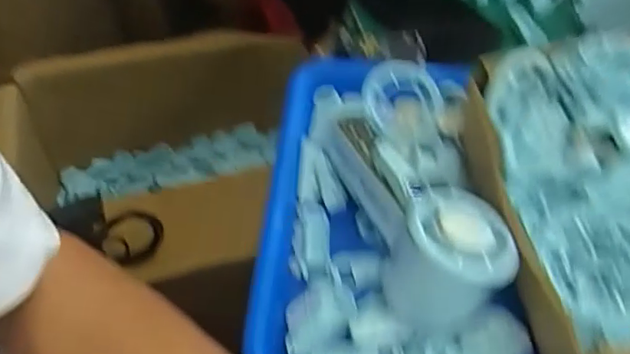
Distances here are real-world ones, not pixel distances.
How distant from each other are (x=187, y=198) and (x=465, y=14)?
450 millimetres

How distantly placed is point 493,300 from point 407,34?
0.247 metres

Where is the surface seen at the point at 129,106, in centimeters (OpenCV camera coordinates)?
(-29.5, -11.1, 84.2)

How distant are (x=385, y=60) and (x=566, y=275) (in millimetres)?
210

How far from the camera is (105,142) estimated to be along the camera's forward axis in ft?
2.882

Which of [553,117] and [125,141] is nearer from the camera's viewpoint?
[553,117]

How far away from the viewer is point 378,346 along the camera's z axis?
297 millimetres

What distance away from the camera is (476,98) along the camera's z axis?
1.116ft

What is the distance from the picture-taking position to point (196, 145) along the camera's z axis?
0.905m

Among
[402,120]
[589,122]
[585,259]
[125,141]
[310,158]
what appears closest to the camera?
[585,259]

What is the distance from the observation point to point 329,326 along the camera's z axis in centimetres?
30.5

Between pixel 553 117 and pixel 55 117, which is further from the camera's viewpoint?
pixel 55 117

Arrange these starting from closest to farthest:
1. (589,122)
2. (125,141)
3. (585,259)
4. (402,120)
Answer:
(585,259) → (589,122) → (402,120) → (125,141)

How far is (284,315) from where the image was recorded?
314 millimetres

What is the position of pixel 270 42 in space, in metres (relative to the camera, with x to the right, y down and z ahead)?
(-0.066, -0.198, 0.782)

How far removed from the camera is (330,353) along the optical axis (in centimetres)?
29.7

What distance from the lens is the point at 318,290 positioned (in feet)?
1.058

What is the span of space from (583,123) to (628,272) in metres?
0.087

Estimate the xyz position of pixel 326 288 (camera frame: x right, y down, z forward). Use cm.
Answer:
(0.7, 6.8, 32.3)

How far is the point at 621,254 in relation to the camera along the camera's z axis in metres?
0.261

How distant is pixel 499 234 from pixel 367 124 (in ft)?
0.382

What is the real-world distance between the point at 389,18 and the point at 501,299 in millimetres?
346
